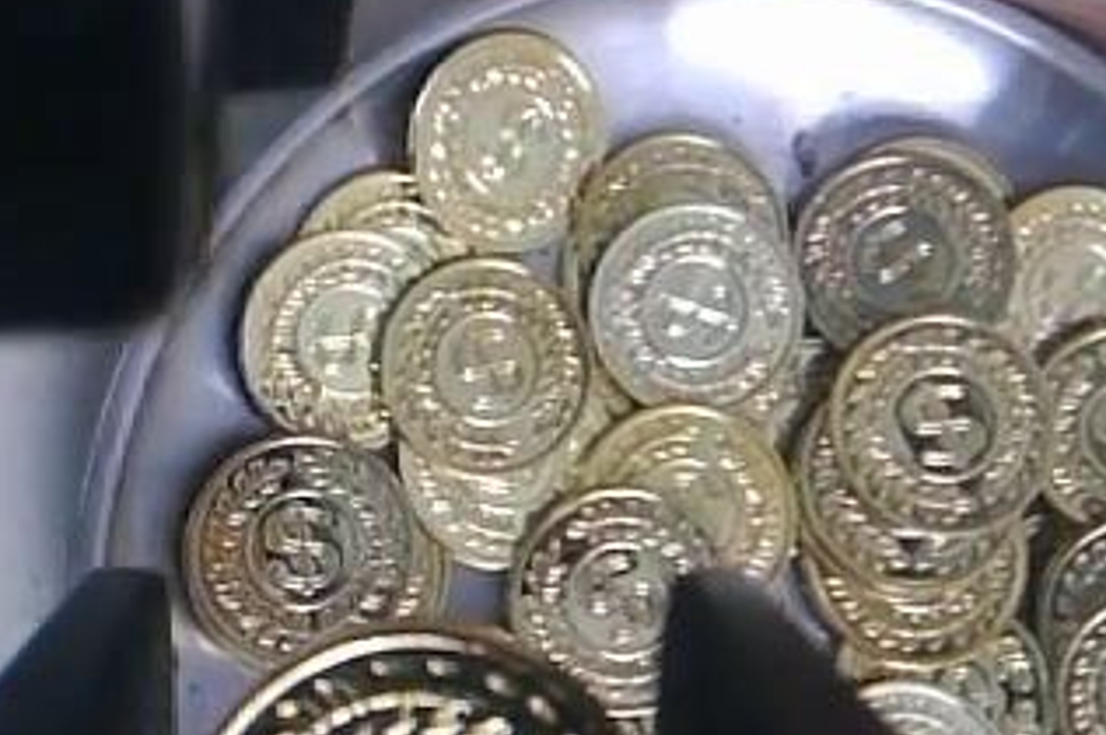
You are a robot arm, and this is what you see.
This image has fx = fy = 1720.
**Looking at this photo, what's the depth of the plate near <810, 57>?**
~28.3 centimeters

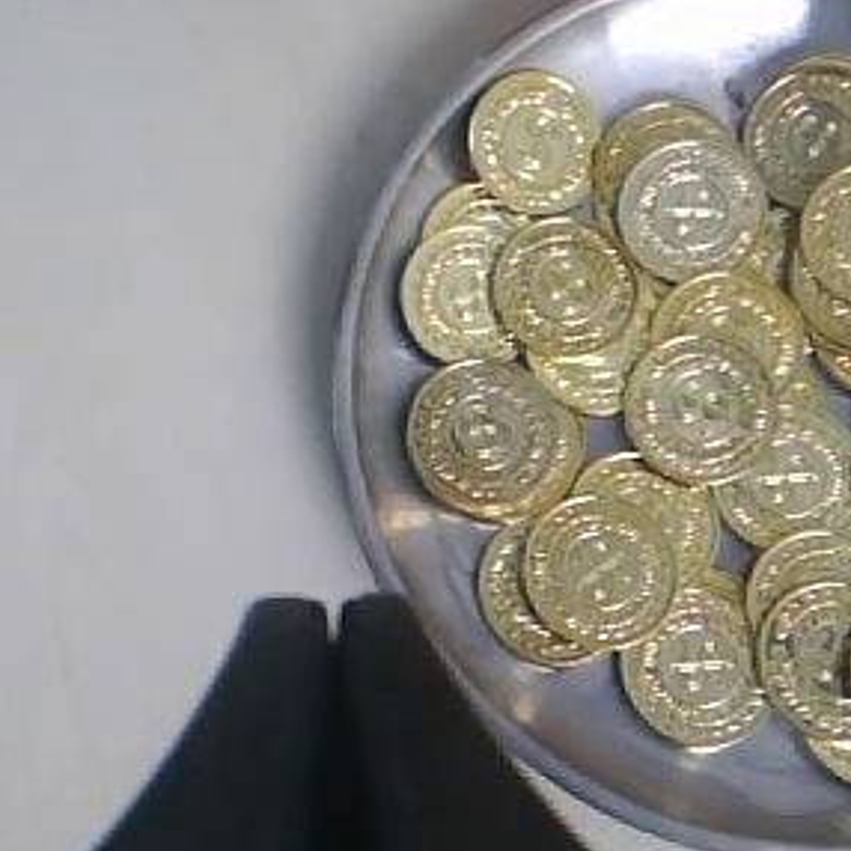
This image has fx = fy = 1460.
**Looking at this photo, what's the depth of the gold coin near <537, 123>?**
~35.3 centimeters

